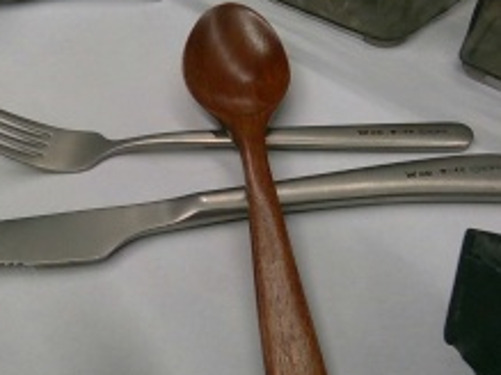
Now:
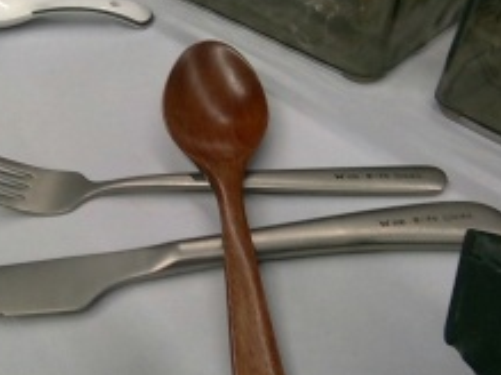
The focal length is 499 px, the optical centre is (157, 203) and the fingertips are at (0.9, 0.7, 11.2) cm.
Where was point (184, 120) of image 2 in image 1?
[204, 78]
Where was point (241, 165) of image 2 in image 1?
[263, 121]
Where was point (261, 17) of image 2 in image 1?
out of view
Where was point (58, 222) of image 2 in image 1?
[77, 179]
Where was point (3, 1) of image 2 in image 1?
out of view
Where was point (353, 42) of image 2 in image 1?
[374, 6]
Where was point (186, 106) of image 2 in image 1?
[206, 66]
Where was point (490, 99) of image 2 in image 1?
out of view
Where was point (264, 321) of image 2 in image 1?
[290, 269]
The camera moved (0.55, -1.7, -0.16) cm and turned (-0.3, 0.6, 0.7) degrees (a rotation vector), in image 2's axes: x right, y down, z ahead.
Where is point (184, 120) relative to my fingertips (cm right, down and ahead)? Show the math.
Match in image 1: (204, 78)
Lens distortion: small
With the camera's turn undone = (204, 78) rotated by (0.3, -0.6, -0.7) degrees = (197, 75)
Shift in y = 75 − 120 = -45 px
Pixels from centre = 75 − 203 = -128 px
Depth = (focal length × move down − pixels from centre × move ahead) / shift = (499 × (-1.7) − (-128) × (-0.16)) / (-45) = (-848.3 − 20.48) / (-45) = -868.78 / (-45) = 19.3 cm
Right of the camera = (x − centre x) × depth / focal length = (184 − 157) × 19.3 / 499 = 1.0 cm
Down from the camera = (y − centre y) × depth / focal length = (120 − 203) × 19.3 / 499 = -3.2 cm
Offset = (right, down, depth) − fingertips = (1.0, -3.2, 19.3) − (0.9, 0.7, 11.2) = (0.1, -3.9, 8.1) cm
Between the fingers? no
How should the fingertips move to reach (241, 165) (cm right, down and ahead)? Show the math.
Match in image 1: (263, 121)
Lens distortion: small
With the camera's turn undone = (263, 121) rotated by (0.3, -0.6, -0.7) degrees = (257, 117)
Shift in y = 117 − 165 = -48 px
Pixels from centre = 117 − 203 = -86 px
Depth = (focal length × move down − pixels from centre × move ahead) / shift = (499 × (-1.7) − (-86) × (-0.16)) / (-48) = (-848.3 − 13.76) / (-48) = -862.06 / (-48) = 18.0 cm
Right of the camera = (x − centre x) × depth / focal length = (241 − 157) × 18.0 / 499 = 3.0 cm
Down from the camera = (y − centre y) × depth / focal length = (165 − 203) × 18.0 / 499 = -1.4 cm
Offset = (right, down, depth) − fingertips = (3.0, -1.4, 18.0) − (0.9, 0.7, 11.2) = (2.1, -2.1, 6.8) cm
Between the fingers? no
